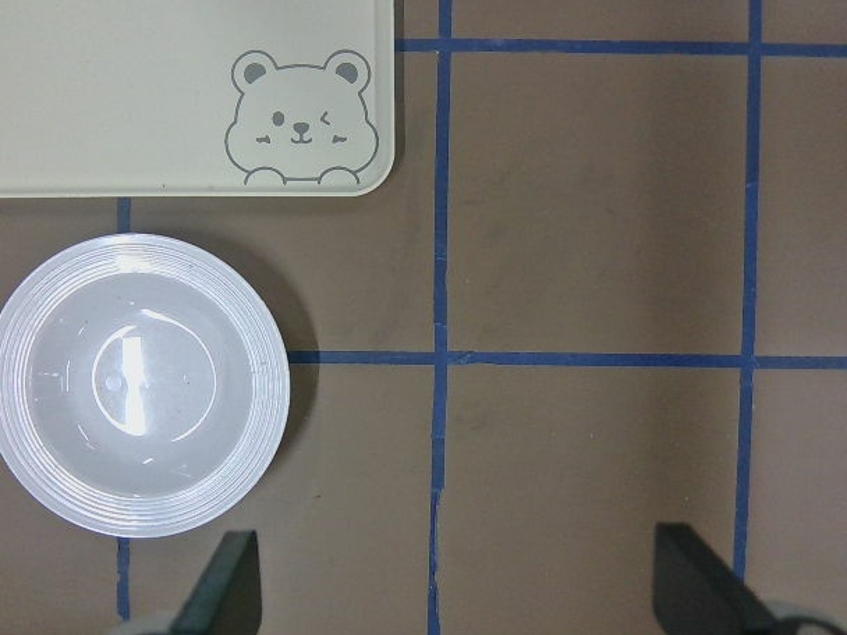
The white round plate at pixel (x=137, y=376) lies ahead of the gripper tips, along the gripper axis, by 0.337 m.
Relative to the jaws, the side-to-side position of the white round plate at pixel (x=137, y=376) is 0.219 m left.
